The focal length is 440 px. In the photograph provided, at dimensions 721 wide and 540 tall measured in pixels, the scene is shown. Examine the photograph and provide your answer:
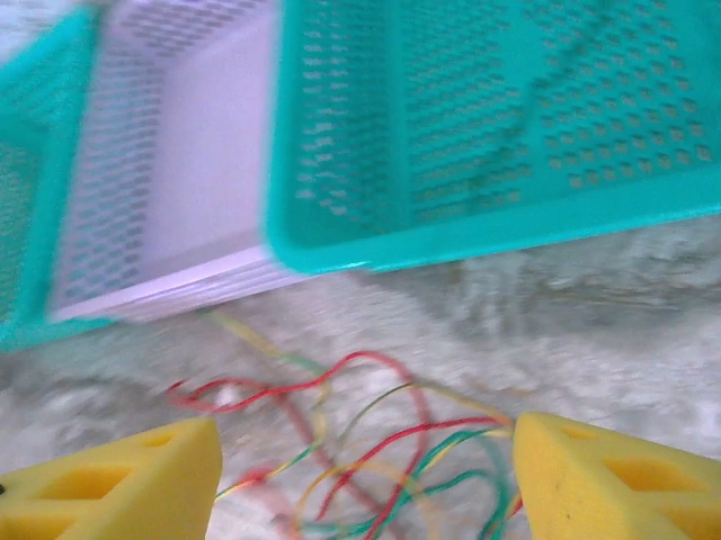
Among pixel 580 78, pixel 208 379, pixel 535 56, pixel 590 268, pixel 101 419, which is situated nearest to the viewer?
pixel 590 268

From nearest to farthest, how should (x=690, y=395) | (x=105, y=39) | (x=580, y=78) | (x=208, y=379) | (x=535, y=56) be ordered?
(x=690, y=395)
(x=580, y=78)
(x=535, y=56)
(x=208, y=379)
(x=105, y=39)

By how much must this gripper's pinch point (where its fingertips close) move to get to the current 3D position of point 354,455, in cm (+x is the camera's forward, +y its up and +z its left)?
(18.5, -8.2, 0.6)

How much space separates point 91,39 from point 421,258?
448mm

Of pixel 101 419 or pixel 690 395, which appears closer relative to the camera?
pixel 690 395

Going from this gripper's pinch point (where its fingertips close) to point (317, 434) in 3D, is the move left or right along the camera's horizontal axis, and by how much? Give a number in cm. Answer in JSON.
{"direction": "left", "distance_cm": 3.1}

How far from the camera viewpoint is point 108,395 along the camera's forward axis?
16.12 inches

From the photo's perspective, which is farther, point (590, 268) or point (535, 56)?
point (535, 56)

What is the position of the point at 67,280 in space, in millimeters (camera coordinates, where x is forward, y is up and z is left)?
(360, -8, 243)

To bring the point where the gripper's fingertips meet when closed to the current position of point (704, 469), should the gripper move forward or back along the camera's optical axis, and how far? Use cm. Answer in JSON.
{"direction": "back", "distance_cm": 2.7}

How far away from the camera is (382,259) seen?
0.188 metres

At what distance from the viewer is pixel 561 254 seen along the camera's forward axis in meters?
0.255

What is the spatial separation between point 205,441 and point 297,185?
0.173 m

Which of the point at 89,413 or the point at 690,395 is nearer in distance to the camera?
the point at 690,395

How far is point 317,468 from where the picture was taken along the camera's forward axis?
0.288 metres

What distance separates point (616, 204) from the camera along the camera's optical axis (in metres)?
0.150

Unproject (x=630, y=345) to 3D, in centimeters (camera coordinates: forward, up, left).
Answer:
(22.5, -3.9, -13.9)

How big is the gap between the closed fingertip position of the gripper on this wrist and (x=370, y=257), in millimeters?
106

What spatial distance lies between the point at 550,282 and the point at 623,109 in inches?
4.44

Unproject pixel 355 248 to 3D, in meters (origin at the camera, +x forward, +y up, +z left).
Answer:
(0.196, 0.010, 0.003)

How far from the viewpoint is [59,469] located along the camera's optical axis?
0.229 feet

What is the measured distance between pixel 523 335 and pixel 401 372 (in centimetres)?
7.8

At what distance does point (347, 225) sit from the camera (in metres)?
0.267

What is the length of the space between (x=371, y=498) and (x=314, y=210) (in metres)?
0.176

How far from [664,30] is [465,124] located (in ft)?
0.407

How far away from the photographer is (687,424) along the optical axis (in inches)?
8.08

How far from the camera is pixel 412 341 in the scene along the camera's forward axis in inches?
11.13
